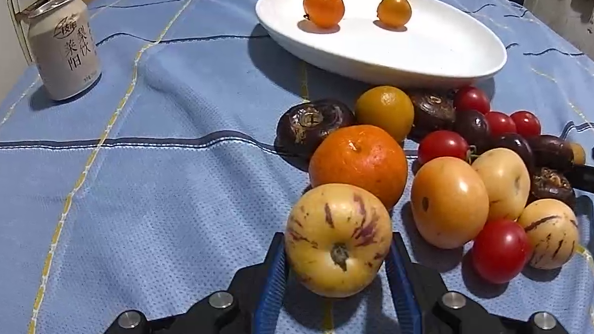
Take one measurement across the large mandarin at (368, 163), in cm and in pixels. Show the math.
Physical size ≈ 4.4 cm
Edge pixels: (317, 147), (407, 176)
Apparent size = sqrt((407 - 317)^2 + (176 - 147)^2) = 95 px
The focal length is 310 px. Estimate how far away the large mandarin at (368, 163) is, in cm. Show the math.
Distance = focal length * physical size / apparent size = 310 * 4.4 / 95 = 14.4 cm
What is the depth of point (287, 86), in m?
0.235
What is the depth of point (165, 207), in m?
0.146
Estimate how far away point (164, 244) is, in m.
0.131
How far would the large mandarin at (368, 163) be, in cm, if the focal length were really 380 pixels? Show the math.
Distance = focal length * physical size / apparent size = 380 * 4.4 / 95 = 17.6 cm
